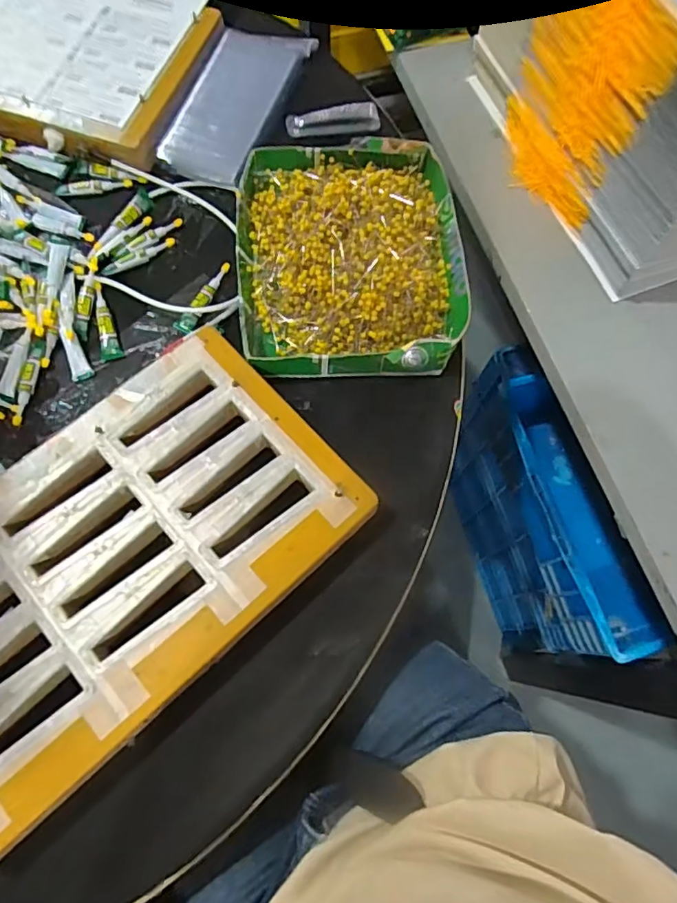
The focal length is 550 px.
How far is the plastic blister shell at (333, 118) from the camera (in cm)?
63.9
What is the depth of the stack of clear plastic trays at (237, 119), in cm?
63.5
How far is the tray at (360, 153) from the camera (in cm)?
54.9
